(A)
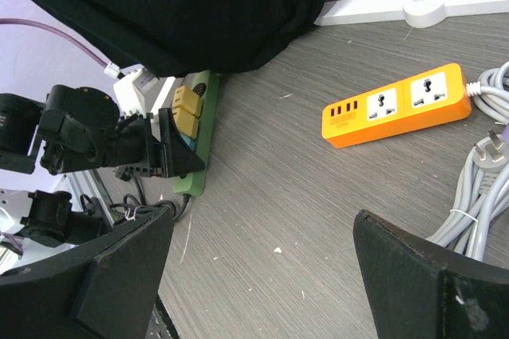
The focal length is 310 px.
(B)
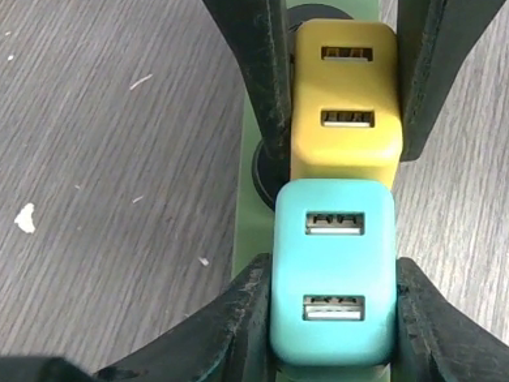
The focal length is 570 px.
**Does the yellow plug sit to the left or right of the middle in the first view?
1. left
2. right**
2.

